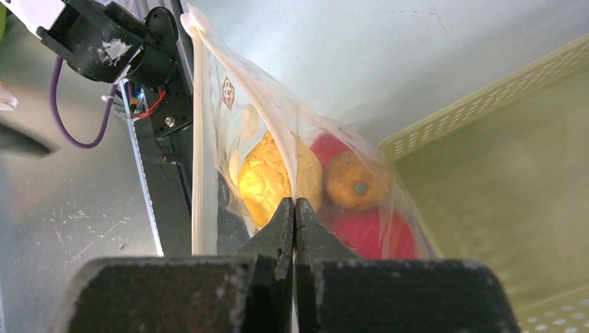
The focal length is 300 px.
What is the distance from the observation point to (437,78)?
338 millimetres

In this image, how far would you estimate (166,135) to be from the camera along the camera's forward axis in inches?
17.20

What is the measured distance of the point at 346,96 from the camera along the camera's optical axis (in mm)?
367

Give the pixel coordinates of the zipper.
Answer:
(197,139)

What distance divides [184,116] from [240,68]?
30.7cm

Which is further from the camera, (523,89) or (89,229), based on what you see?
(89,229)

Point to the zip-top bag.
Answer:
(229,90)

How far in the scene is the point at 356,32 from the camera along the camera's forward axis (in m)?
0.372

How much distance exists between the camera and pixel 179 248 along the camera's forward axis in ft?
1.351

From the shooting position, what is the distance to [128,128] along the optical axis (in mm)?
466

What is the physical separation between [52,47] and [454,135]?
44.1cm

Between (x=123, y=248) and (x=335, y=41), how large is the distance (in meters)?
0.422

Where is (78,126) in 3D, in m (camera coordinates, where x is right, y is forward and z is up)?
(-0.369, 0.501, 0.070)

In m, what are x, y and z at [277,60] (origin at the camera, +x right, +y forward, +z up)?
(-0.026, 0.402, 0.145)

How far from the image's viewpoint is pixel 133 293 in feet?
0.106

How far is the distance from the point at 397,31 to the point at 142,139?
0.389 m

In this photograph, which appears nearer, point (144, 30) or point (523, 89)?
point (523, 89)

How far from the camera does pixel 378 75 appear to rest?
1.177ft

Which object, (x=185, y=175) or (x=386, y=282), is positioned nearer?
(x=386, y=282)
